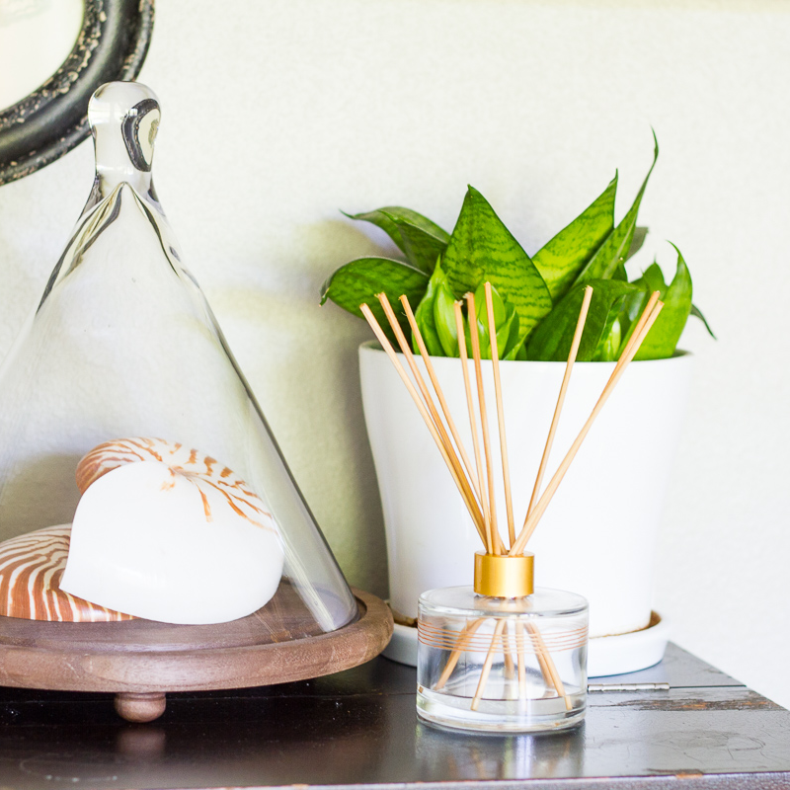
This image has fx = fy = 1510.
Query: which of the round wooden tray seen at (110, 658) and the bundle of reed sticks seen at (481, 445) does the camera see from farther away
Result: The bundle of reed sticks, it's more distant.
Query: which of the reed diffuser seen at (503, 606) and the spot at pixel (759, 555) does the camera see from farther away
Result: The spot at pixel (759, 555), it's more distant.
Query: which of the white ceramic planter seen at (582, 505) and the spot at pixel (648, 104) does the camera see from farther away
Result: The spot at pixel (648, 104), it's more distant.
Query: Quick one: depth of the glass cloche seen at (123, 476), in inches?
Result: Somewhere near 27.3 in.
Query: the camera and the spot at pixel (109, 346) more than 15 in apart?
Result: yes
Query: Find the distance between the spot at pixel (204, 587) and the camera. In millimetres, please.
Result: Approximately 692 mm.
